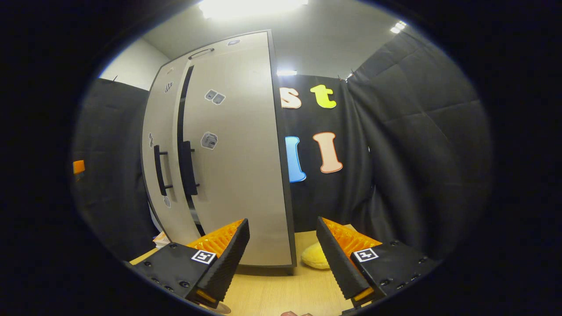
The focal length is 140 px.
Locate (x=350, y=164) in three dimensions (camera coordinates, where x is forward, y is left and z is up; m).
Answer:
(0.908, -0.488, -0.030)

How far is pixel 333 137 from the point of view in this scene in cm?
91.8

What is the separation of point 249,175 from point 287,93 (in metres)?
0.826

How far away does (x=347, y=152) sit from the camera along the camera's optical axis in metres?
0.923

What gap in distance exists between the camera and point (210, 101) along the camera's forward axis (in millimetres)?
283

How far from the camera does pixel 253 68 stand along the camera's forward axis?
0.916ft

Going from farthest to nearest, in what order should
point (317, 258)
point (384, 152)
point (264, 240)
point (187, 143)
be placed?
point (384, 152)
point (317, 258)
point (264, 240)
point (187, 143)

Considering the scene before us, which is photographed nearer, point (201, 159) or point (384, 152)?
point (201, 159)

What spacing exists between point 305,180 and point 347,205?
0.407 m

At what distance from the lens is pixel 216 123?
289 millimetres

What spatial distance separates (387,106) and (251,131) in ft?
2.641

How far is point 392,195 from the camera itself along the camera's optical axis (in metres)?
0.642

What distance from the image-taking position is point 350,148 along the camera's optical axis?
3.012ft

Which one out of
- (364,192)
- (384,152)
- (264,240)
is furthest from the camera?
(364,192)

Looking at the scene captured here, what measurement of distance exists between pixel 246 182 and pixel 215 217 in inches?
5.83

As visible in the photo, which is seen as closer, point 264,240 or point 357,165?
point 264,240

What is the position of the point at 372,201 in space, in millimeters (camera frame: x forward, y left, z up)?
(827, -659, -337)

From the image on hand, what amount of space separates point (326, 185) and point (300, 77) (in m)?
0.990

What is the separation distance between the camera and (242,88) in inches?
11.16

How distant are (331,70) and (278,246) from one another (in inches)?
60.44

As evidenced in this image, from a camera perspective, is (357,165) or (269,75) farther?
(357,165)

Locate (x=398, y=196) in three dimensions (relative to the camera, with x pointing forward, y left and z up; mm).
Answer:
(591, -696, -243)

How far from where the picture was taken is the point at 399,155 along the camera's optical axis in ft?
1.908
